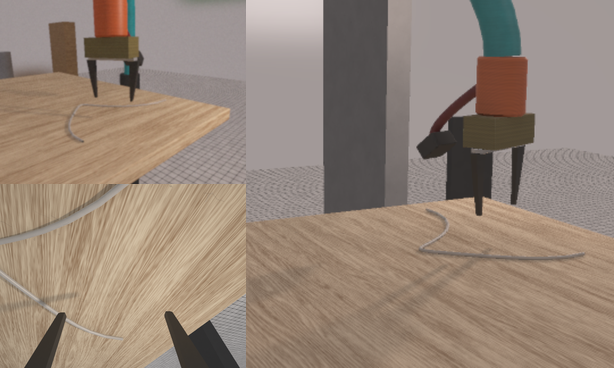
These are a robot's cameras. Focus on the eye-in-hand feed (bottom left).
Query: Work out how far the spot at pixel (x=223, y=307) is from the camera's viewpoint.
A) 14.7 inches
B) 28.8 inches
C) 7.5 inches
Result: C
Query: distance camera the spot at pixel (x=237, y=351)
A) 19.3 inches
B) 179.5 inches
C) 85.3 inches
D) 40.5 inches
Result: C
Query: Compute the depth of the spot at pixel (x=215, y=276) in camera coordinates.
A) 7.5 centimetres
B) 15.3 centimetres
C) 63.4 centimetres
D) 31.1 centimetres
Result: B
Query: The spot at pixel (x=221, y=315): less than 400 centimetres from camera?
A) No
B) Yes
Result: B
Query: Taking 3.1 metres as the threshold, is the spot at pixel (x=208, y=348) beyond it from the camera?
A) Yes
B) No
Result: B
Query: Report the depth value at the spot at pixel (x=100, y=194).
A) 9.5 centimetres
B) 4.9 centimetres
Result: A
